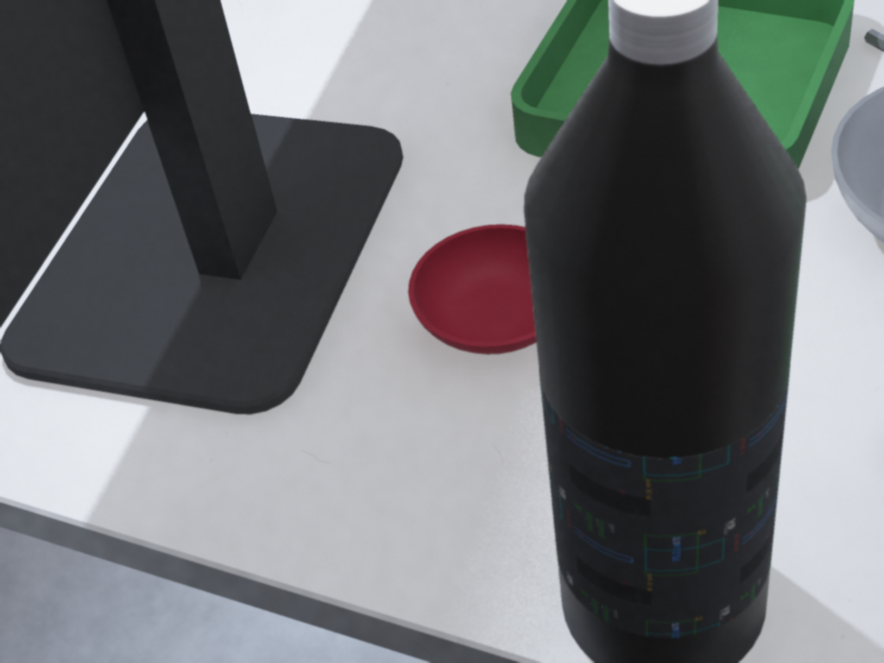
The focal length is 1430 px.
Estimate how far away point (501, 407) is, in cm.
70.1
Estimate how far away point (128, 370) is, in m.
0.732
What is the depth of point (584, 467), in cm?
50.0
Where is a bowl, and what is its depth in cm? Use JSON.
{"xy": [476, 290], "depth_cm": 75.1}
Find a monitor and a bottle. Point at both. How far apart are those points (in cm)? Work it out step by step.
Monitor: pixel (129, 243), depth ≈ 79.9 cm
Bottle: pixel (665, 342), depth ≈ 43.4 cm
Offset in the image plane ≈ 24.8 cm
Depth offset = 79.9 − 43.4 = 36.5 cm
Straight-line distance = √(offset in the image plane² + depth offset²) = √(24.8² + 36.5²) = 44.1 cm
